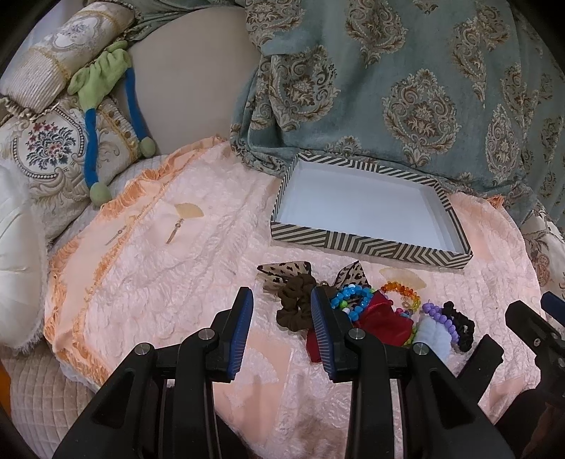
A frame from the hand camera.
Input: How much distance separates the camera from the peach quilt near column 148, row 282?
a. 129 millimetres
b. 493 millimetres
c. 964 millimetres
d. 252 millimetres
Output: d
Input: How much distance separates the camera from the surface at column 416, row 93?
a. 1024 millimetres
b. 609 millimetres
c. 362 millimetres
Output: c
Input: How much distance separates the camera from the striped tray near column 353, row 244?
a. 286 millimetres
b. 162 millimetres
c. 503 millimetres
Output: a
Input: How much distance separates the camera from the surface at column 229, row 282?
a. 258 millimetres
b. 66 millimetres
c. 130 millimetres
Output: a
